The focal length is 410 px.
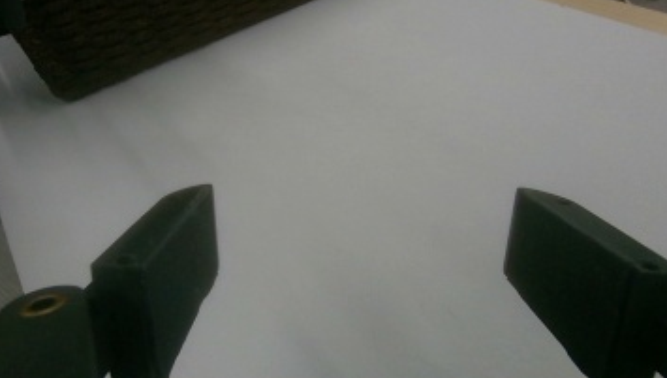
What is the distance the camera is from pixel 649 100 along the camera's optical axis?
0.964 feet

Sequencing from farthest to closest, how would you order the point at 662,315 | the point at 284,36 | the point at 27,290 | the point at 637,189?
1. the point at 284,36
2. the point at 637,189
3. the point at 27,290
4. the point at 662,315

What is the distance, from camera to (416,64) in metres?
0.344

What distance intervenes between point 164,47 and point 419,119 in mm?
242

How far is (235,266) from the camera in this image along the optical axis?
8.65 inches

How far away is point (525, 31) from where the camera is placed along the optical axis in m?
0.373

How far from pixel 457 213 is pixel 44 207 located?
25.8cm

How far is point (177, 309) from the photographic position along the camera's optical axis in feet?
0.247

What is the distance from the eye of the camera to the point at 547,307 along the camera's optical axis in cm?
8.6

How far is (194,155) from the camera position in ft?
0.929

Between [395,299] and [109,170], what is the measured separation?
8.33 inches

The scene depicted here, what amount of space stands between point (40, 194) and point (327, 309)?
0.210 meters

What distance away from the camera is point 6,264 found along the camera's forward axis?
0.273 m

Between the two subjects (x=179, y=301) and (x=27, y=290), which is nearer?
(x=179, y=301)

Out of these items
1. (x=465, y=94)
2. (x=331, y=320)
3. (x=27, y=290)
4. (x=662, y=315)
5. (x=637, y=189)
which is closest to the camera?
(x=662, y=315)

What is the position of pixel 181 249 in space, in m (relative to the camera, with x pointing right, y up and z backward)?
(-0.029, -0.012, -0.078)

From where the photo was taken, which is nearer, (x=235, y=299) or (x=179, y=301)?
(x=179, y=301)

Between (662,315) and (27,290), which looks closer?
(662,315)

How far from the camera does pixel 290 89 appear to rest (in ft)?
1.088

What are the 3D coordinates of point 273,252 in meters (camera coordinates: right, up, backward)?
(-0.033, -0.035, -0.224)

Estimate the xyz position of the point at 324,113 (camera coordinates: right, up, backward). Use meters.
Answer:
(-0.007, 0.057, -0.306)

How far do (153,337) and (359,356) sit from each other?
0.440ft

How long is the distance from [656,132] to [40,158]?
1.403ft
